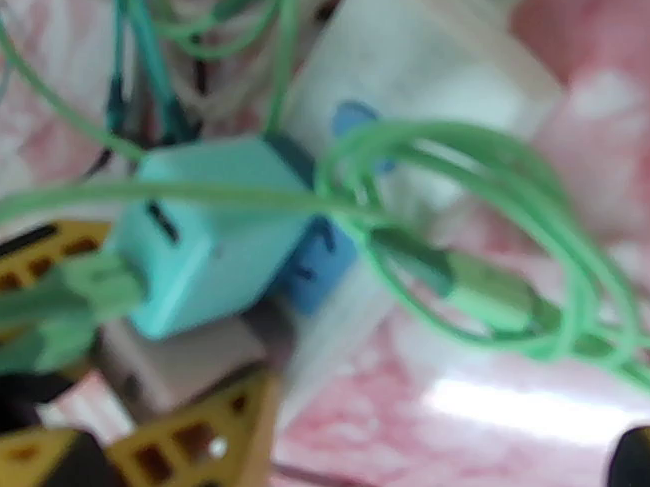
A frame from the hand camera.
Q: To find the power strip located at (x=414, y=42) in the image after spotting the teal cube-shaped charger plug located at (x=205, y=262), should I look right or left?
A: Right
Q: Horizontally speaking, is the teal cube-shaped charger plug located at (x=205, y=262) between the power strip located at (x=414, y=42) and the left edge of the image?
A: Yes
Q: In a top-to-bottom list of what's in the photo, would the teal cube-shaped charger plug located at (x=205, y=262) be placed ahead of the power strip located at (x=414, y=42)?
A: No
